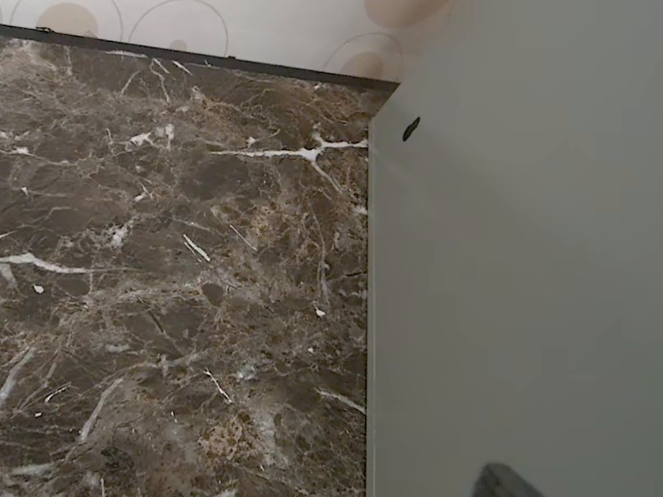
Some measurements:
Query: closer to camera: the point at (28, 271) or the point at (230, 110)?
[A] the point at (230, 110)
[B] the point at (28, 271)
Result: [B] the point at (28, 271)
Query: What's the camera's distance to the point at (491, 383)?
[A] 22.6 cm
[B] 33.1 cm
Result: [B] 33.1 cm
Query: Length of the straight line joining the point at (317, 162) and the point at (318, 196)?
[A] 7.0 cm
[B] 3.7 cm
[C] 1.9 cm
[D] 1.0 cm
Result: [B] 3.7 cm
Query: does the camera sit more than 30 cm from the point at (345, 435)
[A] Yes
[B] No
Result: [A] Yes
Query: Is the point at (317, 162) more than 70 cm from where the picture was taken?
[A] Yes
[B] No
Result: [B] No
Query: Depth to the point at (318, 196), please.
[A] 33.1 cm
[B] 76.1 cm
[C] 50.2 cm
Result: [C] 50.2 cm
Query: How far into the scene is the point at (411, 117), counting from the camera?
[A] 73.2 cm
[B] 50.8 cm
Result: [B] 50.8 cm
